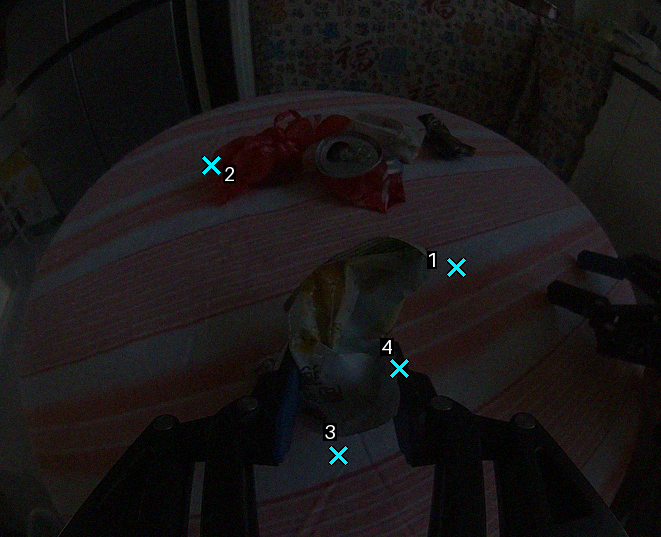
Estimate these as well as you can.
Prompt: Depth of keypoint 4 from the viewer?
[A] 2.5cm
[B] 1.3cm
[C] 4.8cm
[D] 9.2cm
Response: [D]

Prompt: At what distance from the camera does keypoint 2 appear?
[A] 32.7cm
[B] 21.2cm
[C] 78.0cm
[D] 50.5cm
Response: [B]

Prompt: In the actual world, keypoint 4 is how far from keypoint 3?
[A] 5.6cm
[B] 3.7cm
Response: [A]

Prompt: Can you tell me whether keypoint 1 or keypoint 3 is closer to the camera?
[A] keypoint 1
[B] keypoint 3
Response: [B]

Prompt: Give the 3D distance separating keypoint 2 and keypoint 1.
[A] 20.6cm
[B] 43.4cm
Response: [A]

